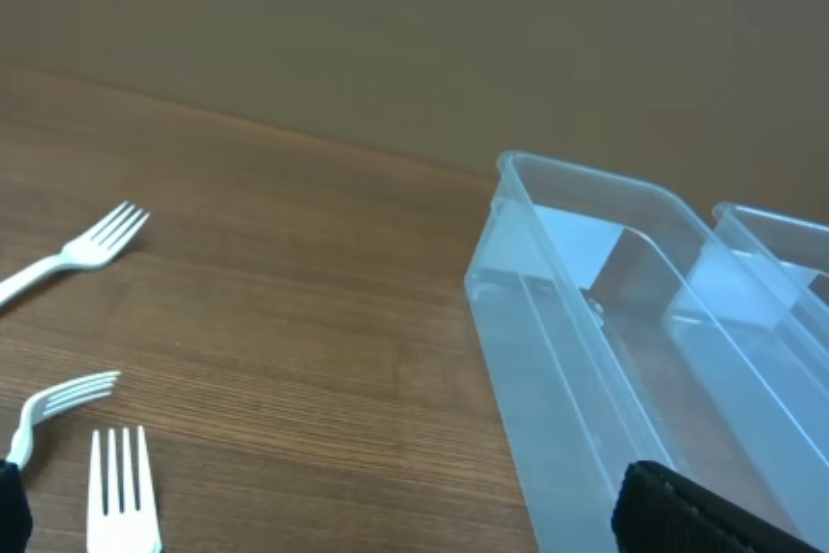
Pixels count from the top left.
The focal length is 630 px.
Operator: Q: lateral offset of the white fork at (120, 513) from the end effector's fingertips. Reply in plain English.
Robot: 3.2 in left, more or less.
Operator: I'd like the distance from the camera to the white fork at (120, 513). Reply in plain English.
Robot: Depth: 9.8 in.
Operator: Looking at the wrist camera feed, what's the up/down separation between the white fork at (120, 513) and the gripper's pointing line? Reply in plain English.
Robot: Just 4.9 in down.
